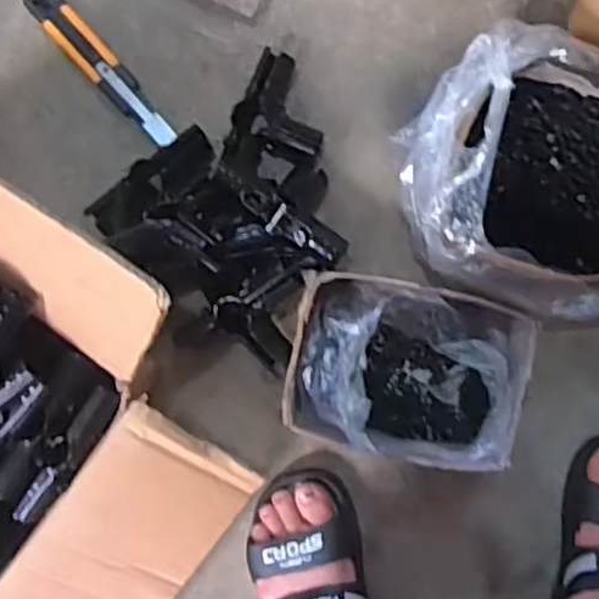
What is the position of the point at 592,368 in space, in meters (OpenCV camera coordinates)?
(0.293, 0.068, 0.722)

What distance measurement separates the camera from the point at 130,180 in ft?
2.284

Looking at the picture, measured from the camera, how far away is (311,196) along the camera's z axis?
71.9 cm

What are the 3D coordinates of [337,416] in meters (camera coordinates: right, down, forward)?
(0.032, 0.098, 0.618)

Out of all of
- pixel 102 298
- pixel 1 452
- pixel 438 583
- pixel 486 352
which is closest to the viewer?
pixel 102 298

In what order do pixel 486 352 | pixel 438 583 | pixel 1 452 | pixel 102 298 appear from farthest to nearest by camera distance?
pixel 438 583, pixel 486 352, pixel 1 452, pixel 102 298

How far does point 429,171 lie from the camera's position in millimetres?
641

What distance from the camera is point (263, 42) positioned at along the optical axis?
71.6 centimetres

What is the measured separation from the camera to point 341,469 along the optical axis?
0.740 meters

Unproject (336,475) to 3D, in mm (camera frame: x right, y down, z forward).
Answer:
(37, 175, 734)

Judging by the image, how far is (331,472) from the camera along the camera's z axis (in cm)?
72.1

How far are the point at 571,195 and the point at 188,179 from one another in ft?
1.177

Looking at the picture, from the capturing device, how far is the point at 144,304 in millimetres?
515

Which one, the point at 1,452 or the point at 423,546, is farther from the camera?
the point at 423,546

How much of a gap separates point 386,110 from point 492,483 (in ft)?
1.278

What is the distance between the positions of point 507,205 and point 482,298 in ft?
0.292

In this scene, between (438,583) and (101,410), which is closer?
(101,410)

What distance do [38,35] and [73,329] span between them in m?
0.304

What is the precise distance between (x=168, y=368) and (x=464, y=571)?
14.46 inches

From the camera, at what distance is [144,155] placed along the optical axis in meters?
0.725

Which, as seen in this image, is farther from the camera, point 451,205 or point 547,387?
point 547,387

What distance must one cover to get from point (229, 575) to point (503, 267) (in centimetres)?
41.8

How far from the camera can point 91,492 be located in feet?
2.038
